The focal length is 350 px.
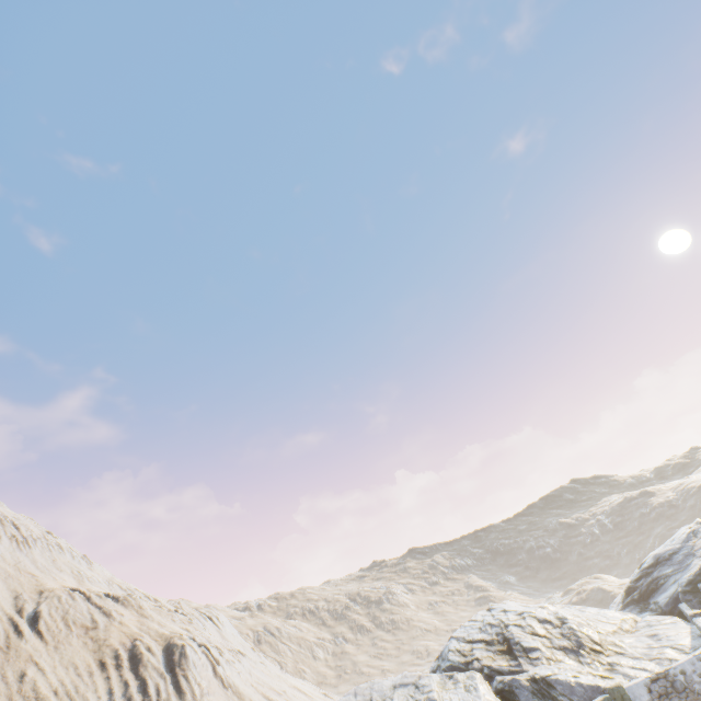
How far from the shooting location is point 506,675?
20172 mm

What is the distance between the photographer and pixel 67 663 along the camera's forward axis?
31.7 metres

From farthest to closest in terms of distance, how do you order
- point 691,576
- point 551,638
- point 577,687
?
point 691,576 → point 551,638 → point 577,687

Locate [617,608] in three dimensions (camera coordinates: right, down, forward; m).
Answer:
(27.06, 26.17, 35.56)

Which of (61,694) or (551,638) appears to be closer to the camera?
(551,638)

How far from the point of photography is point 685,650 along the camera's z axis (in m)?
19.4

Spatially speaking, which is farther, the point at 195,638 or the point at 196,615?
the point at 196,615

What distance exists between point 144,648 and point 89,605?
38.0 ft

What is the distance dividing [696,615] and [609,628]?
23.3ft

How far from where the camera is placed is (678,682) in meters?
14.9

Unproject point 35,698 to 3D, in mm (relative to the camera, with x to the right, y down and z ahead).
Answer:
(-24496, 27053, 27266)

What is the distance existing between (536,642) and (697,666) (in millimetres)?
8974

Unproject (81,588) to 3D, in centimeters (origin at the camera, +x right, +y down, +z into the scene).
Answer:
(-3392, 3005, 4422)

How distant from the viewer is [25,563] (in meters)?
47.5

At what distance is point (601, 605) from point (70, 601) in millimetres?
89671

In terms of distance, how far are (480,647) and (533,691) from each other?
22.5 feet

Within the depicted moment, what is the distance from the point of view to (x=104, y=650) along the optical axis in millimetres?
34281

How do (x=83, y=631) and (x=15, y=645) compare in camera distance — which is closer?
(x=15, y=645)

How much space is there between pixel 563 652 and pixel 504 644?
3.52 m

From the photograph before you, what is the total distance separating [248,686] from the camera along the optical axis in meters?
35.2

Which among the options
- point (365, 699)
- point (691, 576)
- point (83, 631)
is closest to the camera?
point (365, 699)

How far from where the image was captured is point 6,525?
53375 mm

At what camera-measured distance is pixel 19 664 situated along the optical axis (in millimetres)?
30078
